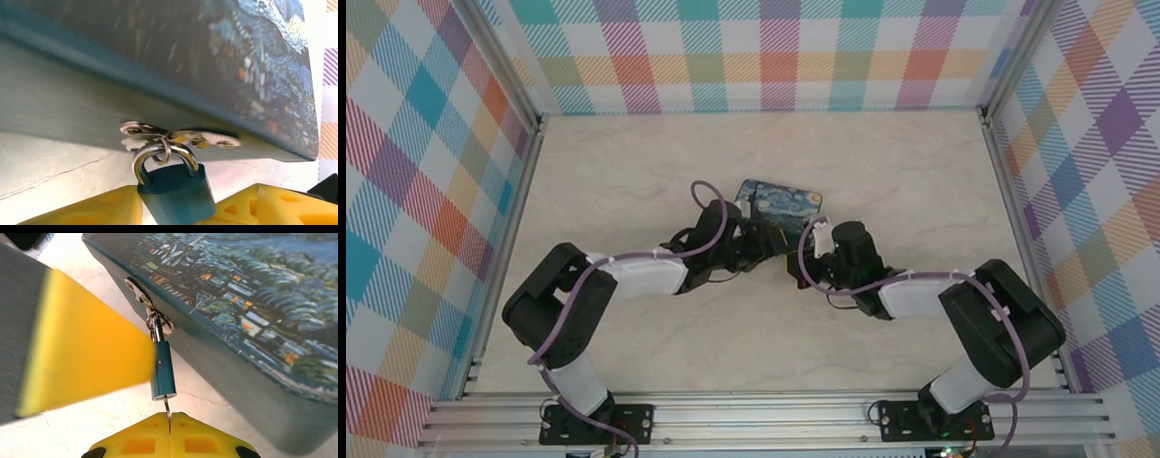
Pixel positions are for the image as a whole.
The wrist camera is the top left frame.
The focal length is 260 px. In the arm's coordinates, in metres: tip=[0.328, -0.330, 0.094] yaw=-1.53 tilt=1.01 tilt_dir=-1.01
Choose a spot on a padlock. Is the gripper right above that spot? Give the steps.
Padlock: at (176, 196)
Going straight down, the gripper lands at: (199, 198)
Offset right in the image ≈ -0.011 m
Offset up in the image ≈ 0.004 m
Image right, in the arm's axes = (cos(yaw), sin(yaw)) = (cos(-1.53), sin(-1.53)) = (0.041, -0.999)
Image up, in the arm's axes = (-sin(yaw), cos(yaw)) = (0.999, 0.041)
Move = offset right * image right + offset up * image up = -0.011 * (0.041, -0.999) + 0.004 * (0.999, 0.041) = (0.004, 0.011) m
New position = tip + move = (0.328, -0.330) + (0.004, 0.011) = (0.332, -0.319) m
Length of the move = sqrt(0.004^2 + 0.011^2) = 0.012 m
Lined up (within 0.02 m)? 0.012 < 0.02, so yes
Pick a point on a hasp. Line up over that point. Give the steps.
Hasp: at (181, 138)
Going straight down, the gripper lands at: (199, 198)
Offset right in the image ≈ -0.016 m
Offset up in the image ≈ 0.026 m
Image right, in the arm's axes = (cos(yaw), sin(yaw)) = (cos(-1.53), sin(-1.53)) = (0.041, -0.999)
Image up, in the arm's axes = (-sin(yaw), cos(yaw)) = (0.999, 0.041)
Move = offset right * image right + offset up * image up = -0.016 * (0.041, -0.999) + 0.026 * (0.999, 0.041) = (0.025, 0.017) m
New position = tip + move = (0.328, -0.330) + (0.025, 0.017) = (0.353, -0.313) m
Length of the move = sqrt(0.025^2 + 0.017^2) = 0.030 m
Lined up to begin with (within 0.02 m)? 0.030 >= 0.02, so no
